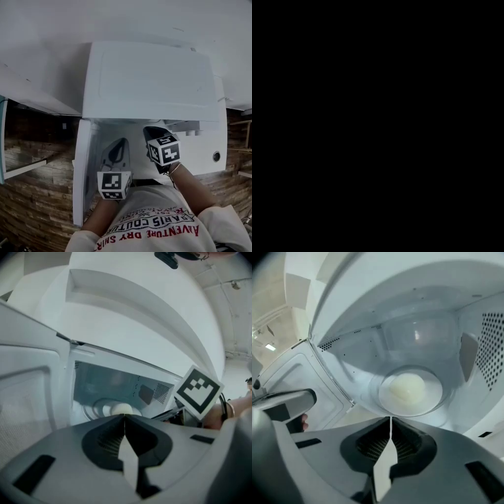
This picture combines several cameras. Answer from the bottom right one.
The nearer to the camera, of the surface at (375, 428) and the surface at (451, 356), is the surface at (375, 428).
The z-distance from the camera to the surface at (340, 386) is 0.231 m.
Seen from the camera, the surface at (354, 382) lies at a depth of 0.260 m.
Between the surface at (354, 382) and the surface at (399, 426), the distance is 0.210 m.
